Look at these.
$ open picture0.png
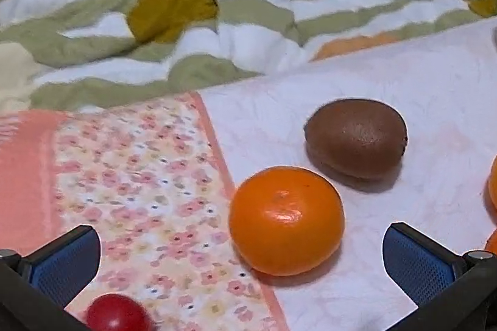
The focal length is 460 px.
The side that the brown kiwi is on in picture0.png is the right.
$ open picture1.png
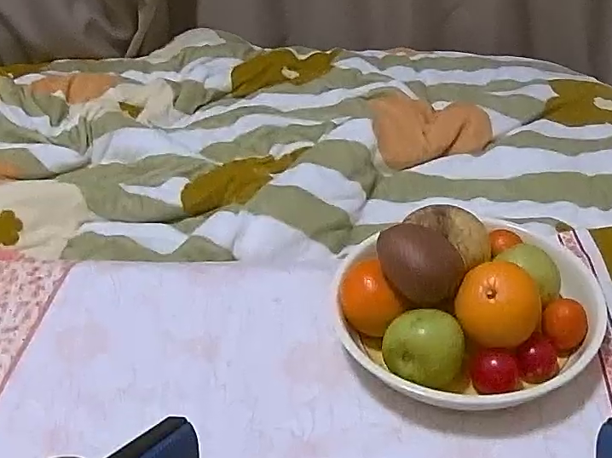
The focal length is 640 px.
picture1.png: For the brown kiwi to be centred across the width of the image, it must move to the left.
